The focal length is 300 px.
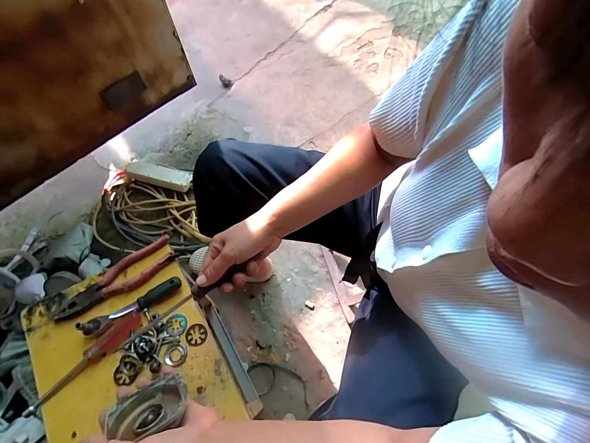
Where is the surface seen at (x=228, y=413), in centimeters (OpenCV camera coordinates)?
(-9.2, 26.4, 41.9)

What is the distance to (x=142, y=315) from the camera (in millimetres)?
470

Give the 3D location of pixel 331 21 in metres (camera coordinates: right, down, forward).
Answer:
(0.184, -0.996, 1.510)

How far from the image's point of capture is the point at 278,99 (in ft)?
4.207

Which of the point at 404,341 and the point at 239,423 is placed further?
the point at 404,341

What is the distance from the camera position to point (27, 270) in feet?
3.145

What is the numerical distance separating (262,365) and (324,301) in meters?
0.248

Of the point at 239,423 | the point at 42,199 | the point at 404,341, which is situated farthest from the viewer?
the point at 42,199

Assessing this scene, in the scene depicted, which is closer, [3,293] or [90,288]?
[90,288]

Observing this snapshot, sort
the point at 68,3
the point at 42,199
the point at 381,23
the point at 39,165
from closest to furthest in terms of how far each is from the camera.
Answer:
the point at 68,3
the point at 39,165
the point at 42,199
the point at 381,23

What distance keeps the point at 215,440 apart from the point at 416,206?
319mm

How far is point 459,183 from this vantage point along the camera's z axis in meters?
0.252

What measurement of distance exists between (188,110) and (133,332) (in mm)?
1066

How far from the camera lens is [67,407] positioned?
41.3 cm

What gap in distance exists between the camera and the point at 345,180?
424mm

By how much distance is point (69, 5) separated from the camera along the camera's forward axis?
69.0cm

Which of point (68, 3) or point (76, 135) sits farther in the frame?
point (76, 135)

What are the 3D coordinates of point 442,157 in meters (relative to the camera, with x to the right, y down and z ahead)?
(0.128, -0.056, 0.263)

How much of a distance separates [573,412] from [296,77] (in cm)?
140.6

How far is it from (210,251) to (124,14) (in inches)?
30.02

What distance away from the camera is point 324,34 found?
1452 mm

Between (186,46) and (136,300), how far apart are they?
1405mm

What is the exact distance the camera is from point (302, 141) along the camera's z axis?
3.909 ft
